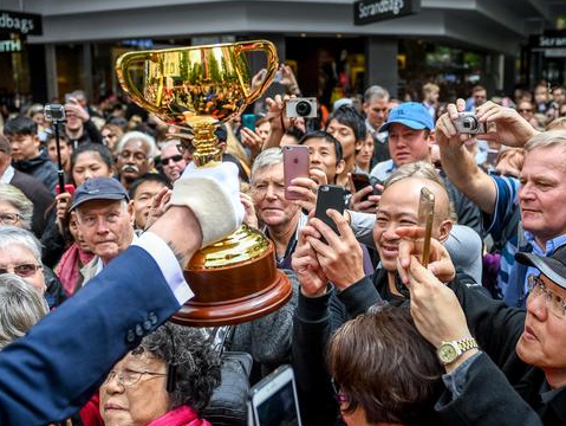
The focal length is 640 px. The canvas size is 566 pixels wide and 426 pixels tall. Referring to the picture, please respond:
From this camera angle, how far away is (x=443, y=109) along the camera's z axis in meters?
9.41

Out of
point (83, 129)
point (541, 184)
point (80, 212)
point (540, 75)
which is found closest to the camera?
point (541, 184)

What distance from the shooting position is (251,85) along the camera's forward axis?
156cm

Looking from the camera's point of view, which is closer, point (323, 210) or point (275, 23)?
point (323, 210)

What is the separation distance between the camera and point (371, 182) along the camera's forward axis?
4.24 m

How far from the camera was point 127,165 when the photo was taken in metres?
5.69

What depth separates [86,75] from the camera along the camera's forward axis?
590 inches

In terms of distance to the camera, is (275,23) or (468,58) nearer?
(275,23)

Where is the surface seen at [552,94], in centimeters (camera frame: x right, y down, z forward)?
(527, -233, 1271)

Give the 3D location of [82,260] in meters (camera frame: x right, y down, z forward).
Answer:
(-1.19, 0.28, 3.76)

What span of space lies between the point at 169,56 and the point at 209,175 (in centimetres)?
35

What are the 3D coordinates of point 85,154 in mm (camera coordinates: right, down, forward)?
(-1510, -447, 4866)

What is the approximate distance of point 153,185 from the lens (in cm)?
426

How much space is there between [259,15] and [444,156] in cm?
933

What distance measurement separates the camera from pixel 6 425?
3.12ft

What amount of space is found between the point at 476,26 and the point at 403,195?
15220 millimetres

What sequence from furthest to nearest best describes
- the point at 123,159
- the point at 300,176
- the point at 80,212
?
the point at 123,159 → the point at 80,212 → the point at 300,176

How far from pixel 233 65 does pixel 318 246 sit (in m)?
0.62

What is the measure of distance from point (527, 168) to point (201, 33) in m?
10.1

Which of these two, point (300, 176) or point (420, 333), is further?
point (300, 176)

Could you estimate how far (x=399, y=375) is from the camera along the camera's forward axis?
5.30ft

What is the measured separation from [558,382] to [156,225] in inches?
48.1

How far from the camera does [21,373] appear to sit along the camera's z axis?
3.20 feet
